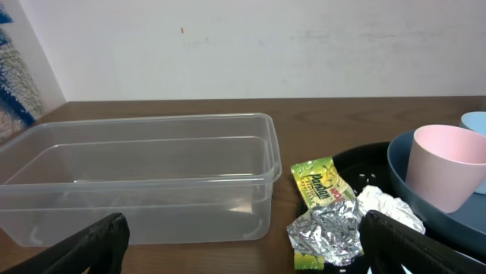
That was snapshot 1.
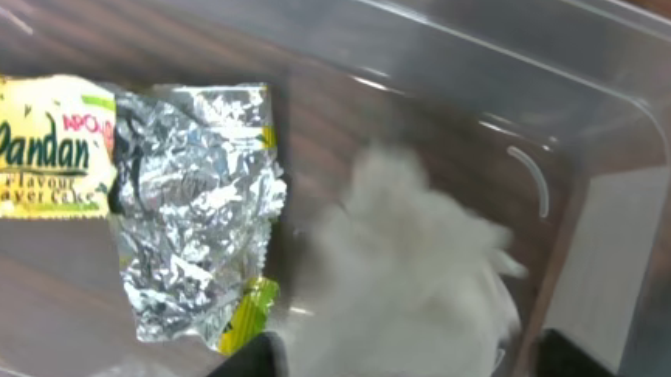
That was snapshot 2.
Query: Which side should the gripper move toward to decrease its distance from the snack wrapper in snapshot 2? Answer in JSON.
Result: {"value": "left"}
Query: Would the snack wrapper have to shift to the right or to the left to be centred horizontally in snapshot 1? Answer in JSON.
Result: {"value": "left"}
